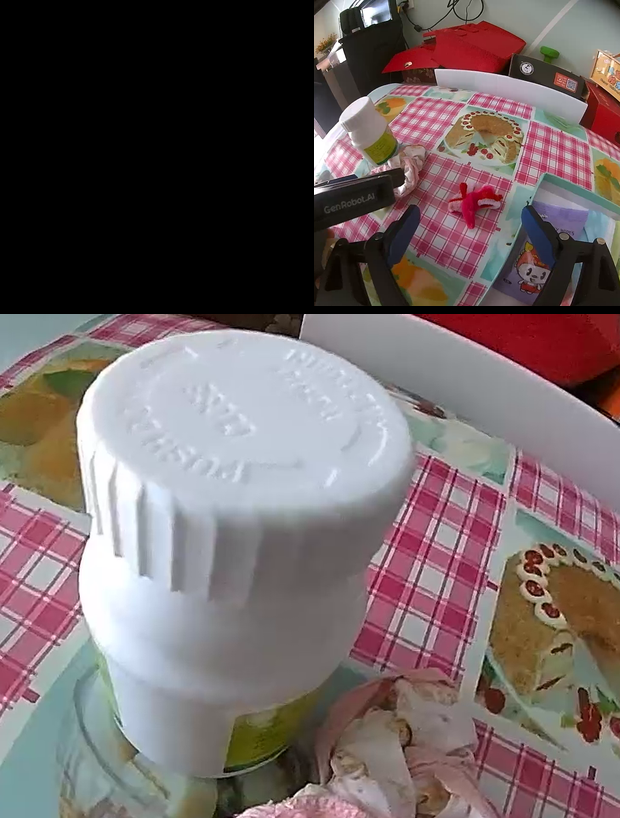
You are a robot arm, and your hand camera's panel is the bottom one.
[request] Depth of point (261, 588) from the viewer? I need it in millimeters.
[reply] 70
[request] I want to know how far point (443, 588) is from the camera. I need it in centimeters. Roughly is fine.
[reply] 20
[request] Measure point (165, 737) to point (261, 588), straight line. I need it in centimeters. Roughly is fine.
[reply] 6
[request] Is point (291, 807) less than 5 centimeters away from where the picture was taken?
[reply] Nope
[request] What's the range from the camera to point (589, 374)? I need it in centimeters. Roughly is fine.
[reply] 29
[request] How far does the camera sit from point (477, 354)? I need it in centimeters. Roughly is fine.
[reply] 30
